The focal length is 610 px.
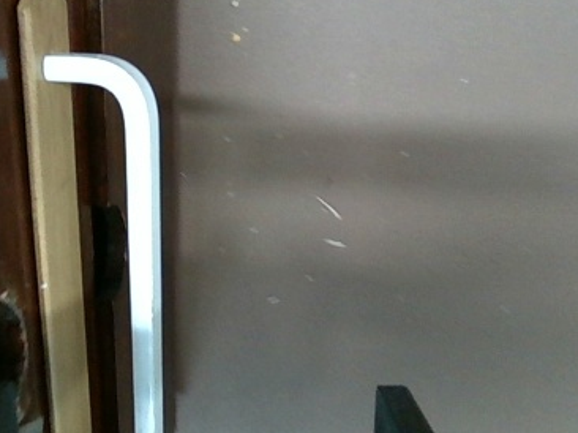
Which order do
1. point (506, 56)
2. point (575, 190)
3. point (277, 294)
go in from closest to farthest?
point (506, 56), point (575, 190), point (277, 294)

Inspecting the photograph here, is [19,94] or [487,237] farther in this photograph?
[487,237]

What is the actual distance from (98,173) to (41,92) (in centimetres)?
4.2

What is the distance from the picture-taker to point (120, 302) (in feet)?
0.71

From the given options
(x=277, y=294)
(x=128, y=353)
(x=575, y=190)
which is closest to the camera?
(x=128, y=353)

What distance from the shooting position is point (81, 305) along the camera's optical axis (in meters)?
0.20

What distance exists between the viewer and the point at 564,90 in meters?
0.31

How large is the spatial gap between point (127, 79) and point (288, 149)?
165mm

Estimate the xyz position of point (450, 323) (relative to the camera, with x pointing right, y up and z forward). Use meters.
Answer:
(0.089, -0.059, 0.356)

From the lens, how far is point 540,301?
0.35 metres

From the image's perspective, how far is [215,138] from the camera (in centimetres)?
32.8

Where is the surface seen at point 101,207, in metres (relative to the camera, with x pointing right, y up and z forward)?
(-0.063, 0.003, 0.200)

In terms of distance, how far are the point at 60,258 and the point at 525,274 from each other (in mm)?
254

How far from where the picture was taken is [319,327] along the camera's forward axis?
363 millimetres

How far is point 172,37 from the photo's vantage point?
1.018 feet

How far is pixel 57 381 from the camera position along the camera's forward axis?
186mm

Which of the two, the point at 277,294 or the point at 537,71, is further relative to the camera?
the point at 277,294

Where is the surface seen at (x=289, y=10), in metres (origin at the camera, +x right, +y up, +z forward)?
(0.000, 0.103, 0.302)

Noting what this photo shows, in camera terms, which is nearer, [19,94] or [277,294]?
[19,94]

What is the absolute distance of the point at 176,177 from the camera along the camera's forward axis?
336 mm

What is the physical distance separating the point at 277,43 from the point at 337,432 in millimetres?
236

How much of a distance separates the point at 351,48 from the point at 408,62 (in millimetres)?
29

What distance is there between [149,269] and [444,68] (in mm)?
191
